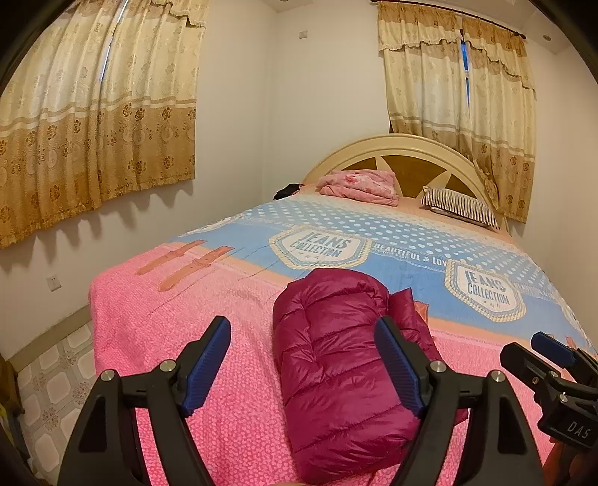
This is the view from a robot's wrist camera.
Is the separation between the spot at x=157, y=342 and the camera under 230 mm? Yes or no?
no
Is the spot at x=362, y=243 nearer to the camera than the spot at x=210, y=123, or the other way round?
the spot at x=362, y=243
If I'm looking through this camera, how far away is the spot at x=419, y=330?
~299 mm
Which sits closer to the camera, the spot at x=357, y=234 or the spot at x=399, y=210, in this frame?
the spot at x=357, y=234
